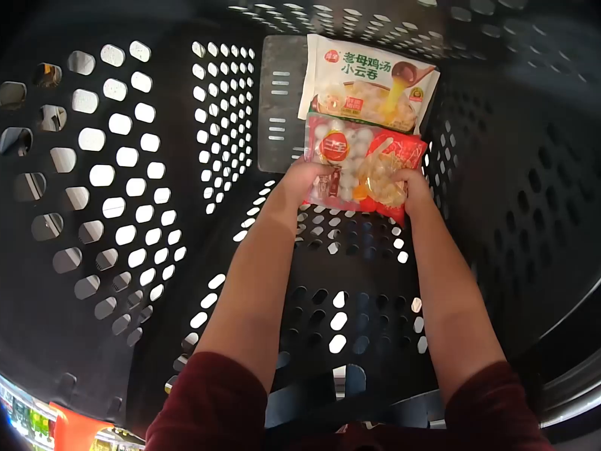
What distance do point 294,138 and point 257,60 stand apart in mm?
183

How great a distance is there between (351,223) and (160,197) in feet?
1.026

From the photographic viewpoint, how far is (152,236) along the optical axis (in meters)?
0.209

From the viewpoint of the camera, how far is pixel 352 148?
1.287ft

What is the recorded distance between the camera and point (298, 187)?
335 mm

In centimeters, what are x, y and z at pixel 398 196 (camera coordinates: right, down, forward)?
(17.3, -5.3, 38.7)

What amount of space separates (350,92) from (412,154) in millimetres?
151

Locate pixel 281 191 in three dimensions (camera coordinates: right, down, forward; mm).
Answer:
(-26, -47, 319)

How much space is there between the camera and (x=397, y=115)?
0.344 meters

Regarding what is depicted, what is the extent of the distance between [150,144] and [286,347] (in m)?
0.260

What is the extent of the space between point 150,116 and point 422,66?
15.67 inches

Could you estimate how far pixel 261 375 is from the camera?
167 millimetres

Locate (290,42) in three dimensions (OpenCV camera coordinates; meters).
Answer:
(-0.025, -0.334, 0.327)

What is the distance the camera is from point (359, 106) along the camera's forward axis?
341mm

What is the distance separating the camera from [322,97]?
13.64 inches

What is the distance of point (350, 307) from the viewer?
28.9 centimetres

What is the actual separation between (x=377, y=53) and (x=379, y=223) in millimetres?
309

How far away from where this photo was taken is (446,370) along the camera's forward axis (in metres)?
0.169
